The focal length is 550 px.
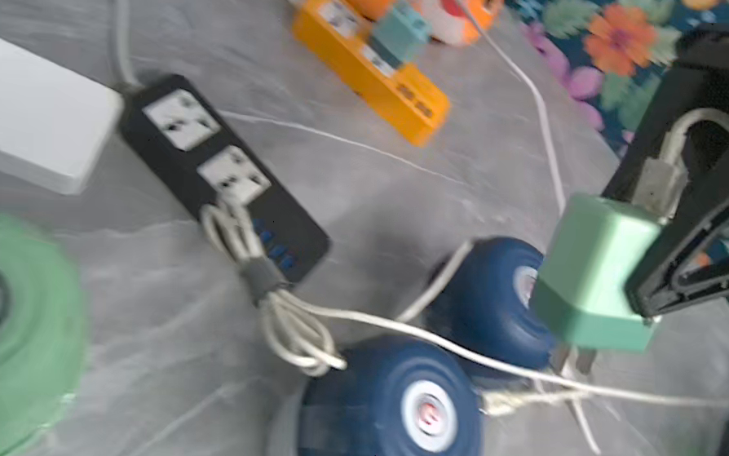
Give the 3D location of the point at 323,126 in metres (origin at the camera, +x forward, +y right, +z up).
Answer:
(0.465, -0.035, 0.083)

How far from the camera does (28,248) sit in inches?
8.64

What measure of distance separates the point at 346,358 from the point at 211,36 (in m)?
0.29

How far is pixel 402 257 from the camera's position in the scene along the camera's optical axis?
1.470ft

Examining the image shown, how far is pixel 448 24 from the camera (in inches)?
21.67

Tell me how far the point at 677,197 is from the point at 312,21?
0.37 metres

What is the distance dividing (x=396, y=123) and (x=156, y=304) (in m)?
0.26

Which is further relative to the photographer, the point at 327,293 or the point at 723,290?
the point at 327,293

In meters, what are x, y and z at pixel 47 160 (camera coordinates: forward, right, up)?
(0.323, -0.181, 0.038)

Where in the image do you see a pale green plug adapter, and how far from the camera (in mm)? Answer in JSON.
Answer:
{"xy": [597, 284], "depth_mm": 169}

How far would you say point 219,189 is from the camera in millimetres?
360

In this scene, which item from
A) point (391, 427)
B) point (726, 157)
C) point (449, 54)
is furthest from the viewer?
point (449, 54)

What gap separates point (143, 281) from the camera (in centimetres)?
34.5

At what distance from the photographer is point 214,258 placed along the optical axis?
1.223 feet

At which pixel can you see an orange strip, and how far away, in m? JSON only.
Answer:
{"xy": [368, 76], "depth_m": 0.488}

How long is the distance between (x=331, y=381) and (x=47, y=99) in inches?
9.21

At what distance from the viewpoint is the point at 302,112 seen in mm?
460

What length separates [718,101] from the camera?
19.0 cm

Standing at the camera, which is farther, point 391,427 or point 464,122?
point 464,122
